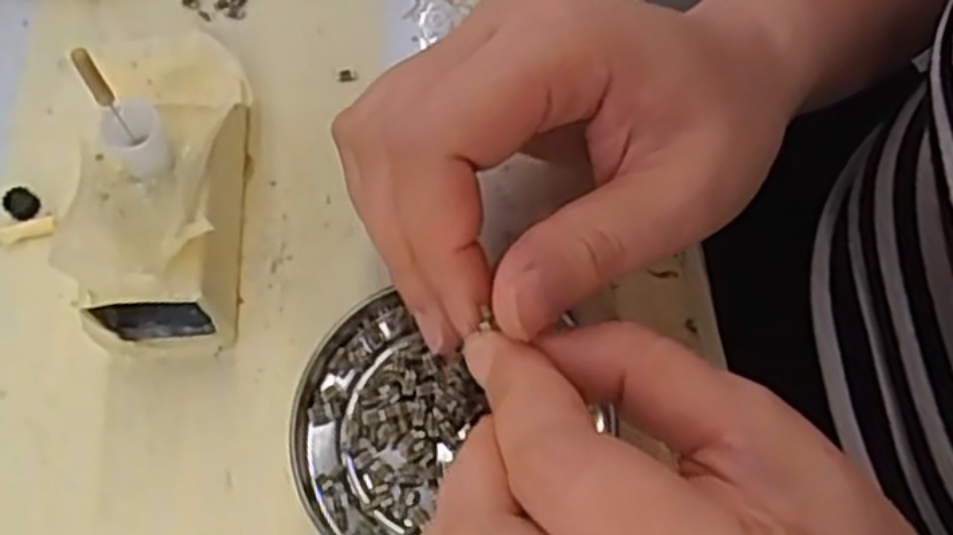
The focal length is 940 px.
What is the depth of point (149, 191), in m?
0.227
